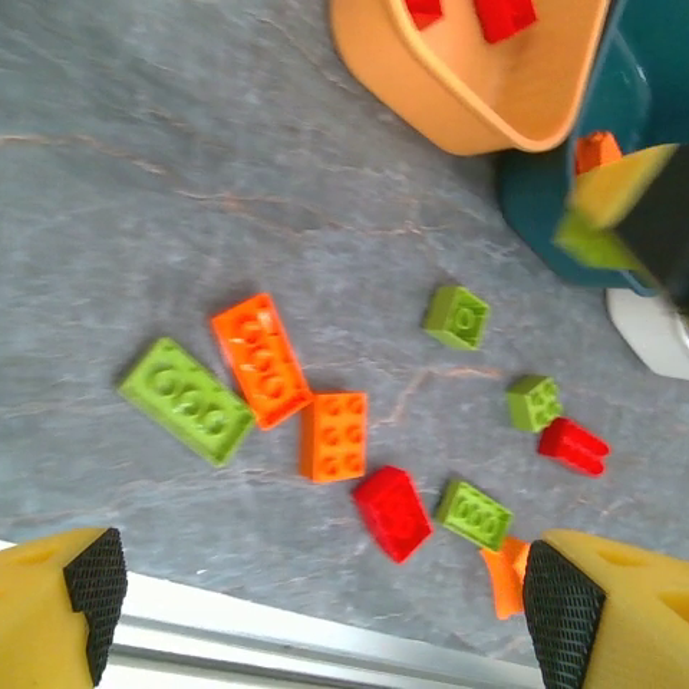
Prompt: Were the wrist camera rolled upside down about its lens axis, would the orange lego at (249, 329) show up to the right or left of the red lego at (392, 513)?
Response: right

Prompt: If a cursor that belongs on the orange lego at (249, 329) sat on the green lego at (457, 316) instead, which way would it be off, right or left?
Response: right

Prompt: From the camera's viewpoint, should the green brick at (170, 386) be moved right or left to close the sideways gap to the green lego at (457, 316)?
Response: right

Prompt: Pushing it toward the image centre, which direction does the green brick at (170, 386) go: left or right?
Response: right

